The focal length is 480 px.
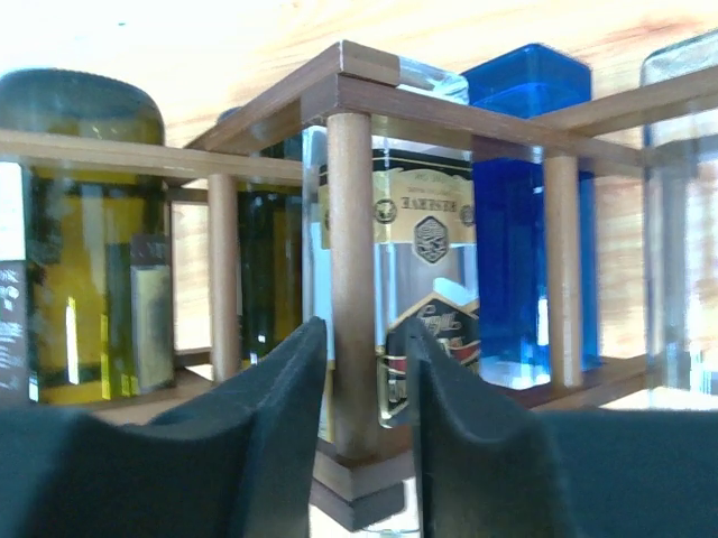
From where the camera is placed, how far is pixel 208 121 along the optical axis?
39.7 centimetres

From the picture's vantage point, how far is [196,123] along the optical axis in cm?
39.9

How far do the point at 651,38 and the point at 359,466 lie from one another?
362 millimetres

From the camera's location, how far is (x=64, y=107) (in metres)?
0.198

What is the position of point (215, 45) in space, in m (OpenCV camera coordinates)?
(-0.115, -0.181, 0.394)

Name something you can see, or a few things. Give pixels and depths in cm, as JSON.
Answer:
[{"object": "rack post", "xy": [351, 224], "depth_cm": 13.8}]

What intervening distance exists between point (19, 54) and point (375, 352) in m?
0.471

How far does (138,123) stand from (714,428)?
0.231 m

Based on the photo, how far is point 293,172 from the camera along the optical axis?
23.1cm

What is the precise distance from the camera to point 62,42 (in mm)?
425

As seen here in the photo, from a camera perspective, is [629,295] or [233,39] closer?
[629,295]

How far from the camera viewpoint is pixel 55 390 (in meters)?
0.202

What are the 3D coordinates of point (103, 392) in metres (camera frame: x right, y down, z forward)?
(-0.108, 0.053, 0.209)

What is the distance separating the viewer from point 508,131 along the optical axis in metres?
0.173

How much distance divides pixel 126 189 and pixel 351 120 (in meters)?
0.124

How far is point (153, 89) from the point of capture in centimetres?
40.6

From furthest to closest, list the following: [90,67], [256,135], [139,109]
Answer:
[90,67]
[139,109]
[256,135]

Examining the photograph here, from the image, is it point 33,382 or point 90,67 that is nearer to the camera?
point 33,382
